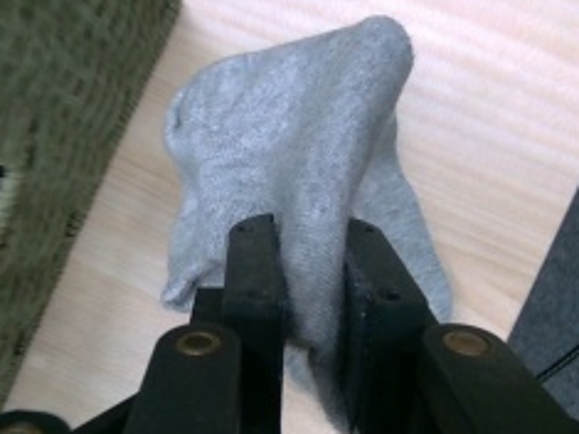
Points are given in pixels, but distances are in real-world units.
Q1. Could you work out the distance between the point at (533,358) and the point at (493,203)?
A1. 29.6 inches

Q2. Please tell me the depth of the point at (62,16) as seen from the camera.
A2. 5.8 inches

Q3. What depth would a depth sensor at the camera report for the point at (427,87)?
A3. 8.9 inches

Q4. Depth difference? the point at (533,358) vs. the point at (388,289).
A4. 31.1 inches

